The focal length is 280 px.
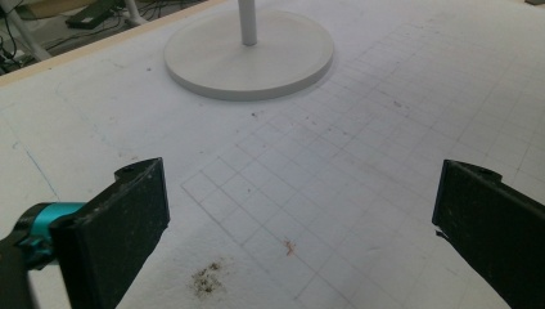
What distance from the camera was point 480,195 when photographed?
0.07m

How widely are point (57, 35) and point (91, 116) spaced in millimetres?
1939

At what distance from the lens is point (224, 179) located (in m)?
0.22

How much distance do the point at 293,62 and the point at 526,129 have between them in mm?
235

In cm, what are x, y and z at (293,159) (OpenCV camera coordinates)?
(1.8, 0.4, 23.6)

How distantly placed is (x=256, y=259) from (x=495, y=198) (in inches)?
5.53

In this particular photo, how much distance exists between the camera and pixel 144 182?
0.08 m

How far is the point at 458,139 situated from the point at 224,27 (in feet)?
1.01

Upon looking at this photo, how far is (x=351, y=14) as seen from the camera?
0.43 metres

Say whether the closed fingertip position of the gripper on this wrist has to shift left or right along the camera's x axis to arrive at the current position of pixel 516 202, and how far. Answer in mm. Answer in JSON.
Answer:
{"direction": "right", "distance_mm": 48}

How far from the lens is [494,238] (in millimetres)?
71

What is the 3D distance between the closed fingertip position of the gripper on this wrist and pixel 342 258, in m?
0.10

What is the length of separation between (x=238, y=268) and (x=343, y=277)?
0.216 ft

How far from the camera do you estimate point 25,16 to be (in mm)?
1782

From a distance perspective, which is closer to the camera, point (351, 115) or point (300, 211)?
point (300, 211)

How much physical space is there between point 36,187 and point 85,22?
1962mm

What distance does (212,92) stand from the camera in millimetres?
287

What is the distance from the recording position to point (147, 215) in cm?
8.3

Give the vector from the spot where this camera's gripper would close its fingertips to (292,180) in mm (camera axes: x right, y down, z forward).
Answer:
(6, 14, 107)

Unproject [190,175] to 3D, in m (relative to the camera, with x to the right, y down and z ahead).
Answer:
(-0.066, 0.018, 0.225)

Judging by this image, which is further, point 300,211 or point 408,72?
point 408,72

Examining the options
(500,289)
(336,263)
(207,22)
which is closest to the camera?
(500,289)

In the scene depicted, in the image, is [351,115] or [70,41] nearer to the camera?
[351,115]

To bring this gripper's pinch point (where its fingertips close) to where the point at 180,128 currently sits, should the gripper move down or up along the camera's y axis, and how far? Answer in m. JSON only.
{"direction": "up", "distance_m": 0.032}

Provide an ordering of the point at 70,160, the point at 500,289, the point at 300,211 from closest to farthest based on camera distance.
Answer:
the point at 500,289 → the point at 300,211 → the point at 70,160

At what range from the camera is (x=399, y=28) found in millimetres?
395

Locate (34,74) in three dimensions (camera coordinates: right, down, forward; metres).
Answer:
(-0.284, -0.095, 0.329)
